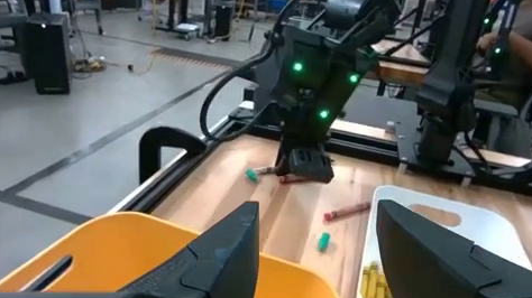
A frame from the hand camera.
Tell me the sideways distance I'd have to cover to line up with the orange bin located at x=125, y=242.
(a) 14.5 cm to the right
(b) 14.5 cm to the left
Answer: b
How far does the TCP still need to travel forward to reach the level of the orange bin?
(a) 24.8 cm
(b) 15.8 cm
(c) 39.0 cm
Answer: b
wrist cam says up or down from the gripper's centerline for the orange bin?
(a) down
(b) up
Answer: a
